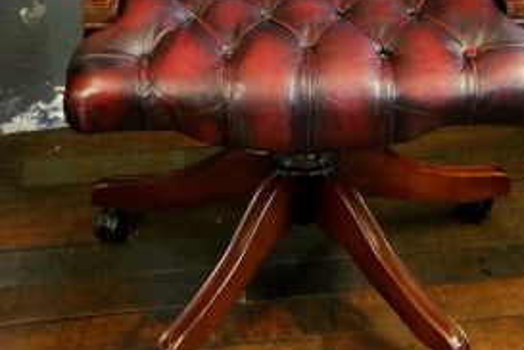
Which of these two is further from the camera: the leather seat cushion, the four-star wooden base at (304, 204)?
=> four-star wooden base
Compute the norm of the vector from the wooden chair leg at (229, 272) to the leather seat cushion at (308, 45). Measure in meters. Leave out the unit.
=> 0.35
